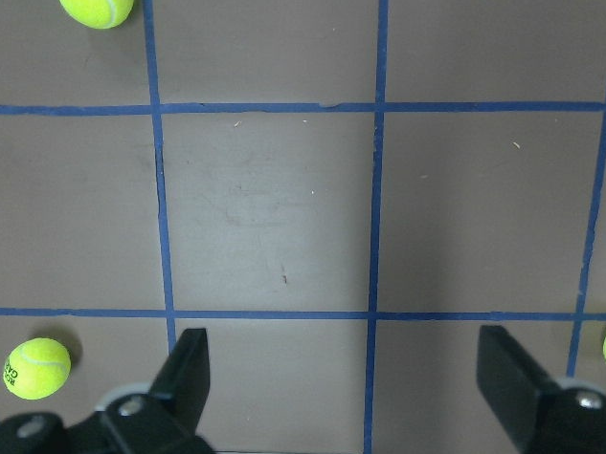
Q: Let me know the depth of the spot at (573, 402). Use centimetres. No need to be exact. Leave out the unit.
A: 10
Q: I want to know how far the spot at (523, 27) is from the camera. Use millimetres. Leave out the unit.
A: 447
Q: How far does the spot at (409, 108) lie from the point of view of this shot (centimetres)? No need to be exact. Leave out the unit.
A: 47
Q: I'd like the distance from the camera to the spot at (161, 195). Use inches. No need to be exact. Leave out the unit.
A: 20
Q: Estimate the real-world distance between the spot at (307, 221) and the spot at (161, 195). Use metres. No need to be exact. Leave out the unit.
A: 0.17
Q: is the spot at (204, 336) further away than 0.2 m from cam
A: No
